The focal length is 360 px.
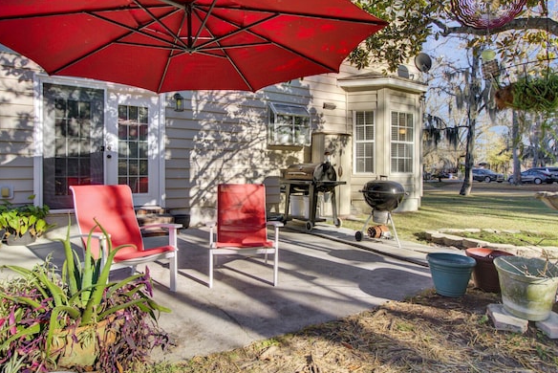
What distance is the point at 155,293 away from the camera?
10.5ft

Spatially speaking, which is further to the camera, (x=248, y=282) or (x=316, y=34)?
(x=248, y=282)

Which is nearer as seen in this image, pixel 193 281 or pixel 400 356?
pixel 400 356

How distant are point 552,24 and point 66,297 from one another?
400 cm

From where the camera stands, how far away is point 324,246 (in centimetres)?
535

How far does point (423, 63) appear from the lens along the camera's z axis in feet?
33.5

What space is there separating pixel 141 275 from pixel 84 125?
451 centimetres

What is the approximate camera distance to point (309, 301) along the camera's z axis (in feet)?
10.1

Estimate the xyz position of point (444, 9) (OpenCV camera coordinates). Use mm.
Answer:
(1669, -1787, 3677)

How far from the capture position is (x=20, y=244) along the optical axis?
193 inches

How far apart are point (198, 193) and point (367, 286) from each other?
4.22m

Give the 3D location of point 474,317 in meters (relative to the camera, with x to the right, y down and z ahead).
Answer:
(1.47, 0.98, 2.76)

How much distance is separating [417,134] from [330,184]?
442cm

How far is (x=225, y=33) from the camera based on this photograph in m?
2.94

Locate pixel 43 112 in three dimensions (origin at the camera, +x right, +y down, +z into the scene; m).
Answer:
(-3.57, -1.12, 5.36)

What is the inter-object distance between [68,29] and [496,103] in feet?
11.1

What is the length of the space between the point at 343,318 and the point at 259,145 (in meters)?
5.38

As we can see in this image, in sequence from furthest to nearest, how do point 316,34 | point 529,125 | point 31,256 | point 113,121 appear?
point 113,121 → point 31,256 → point 529,125 → point 316,34

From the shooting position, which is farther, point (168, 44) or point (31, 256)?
point (31, 256)

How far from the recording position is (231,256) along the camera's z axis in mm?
4679

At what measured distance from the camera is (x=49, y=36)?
2.53 m

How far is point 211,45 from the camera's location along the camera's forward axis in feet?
10.4

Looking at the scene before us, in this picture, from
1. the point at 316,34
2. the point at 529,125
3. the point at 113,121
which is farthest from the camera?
the point at 113,121
